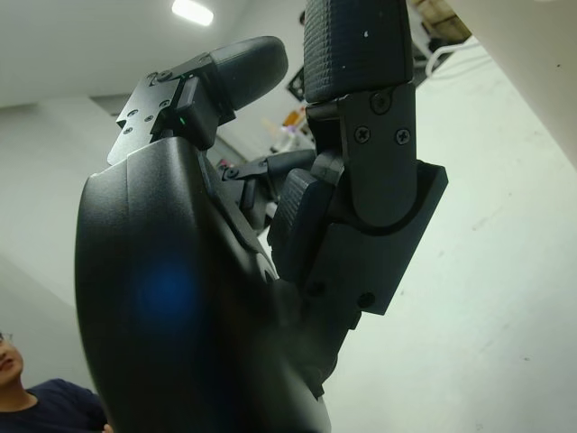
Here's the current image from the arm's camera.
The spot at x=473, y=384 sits 13.7 cm from the camera.
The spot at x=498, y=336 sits 14.2 cm from the camera.
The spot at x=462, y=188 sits 24.4 cm from the camera.
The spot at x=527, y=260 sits 15.5 cm from the camera.
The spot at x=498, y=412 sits 12.0 cm from the camera.
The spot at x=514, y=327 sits 13.8 cm from the camera.
